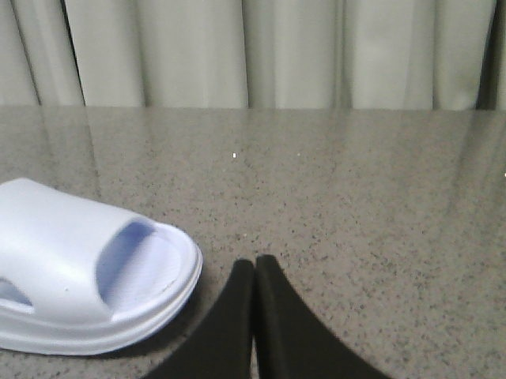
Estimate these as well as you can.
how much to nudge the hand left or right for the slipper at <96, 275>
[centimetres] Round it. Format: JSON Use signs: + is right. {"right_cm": -8}
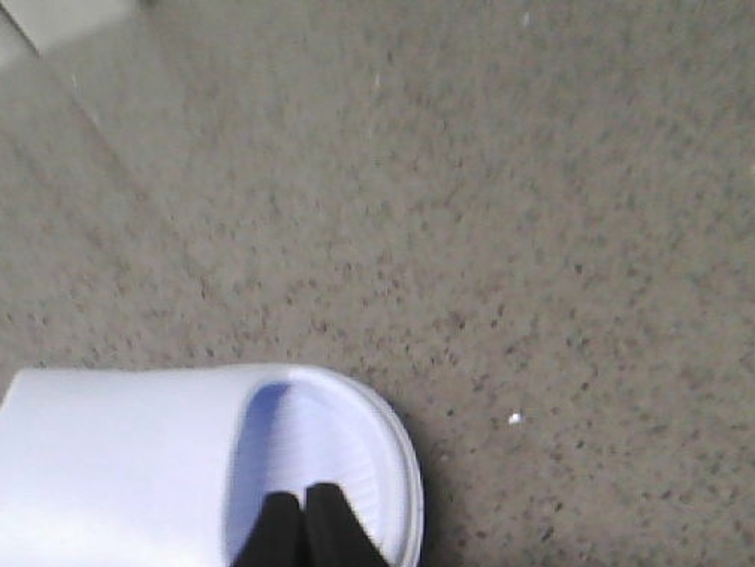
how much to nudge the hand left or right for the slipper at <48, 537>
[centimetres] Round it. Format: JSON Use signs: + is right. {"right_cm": -7}
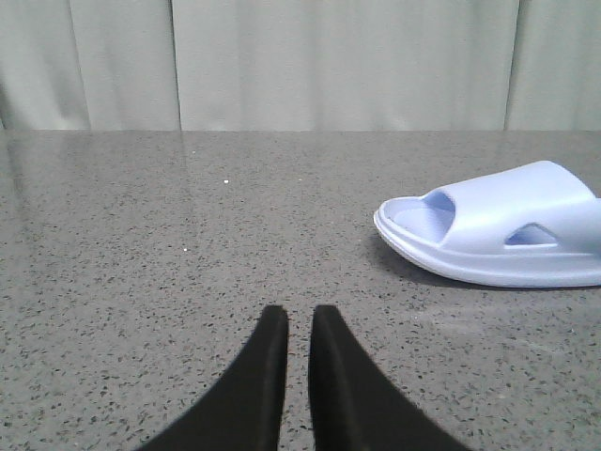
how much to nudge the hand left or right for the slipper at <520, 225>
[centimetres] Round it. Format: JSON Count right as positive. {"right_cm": 13}
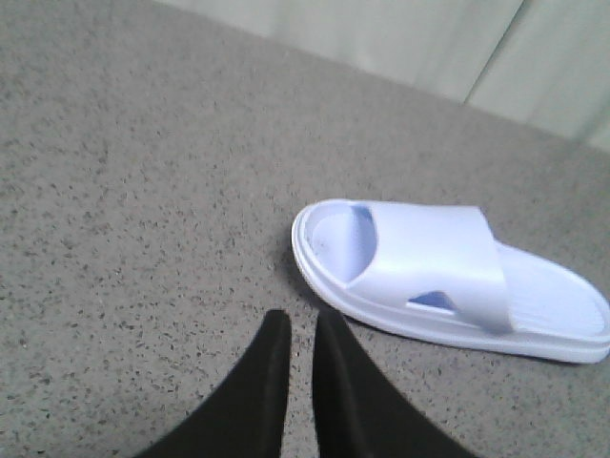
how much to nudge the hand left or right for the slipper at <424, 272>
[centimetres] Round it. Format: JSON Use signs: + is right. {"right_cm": 7}
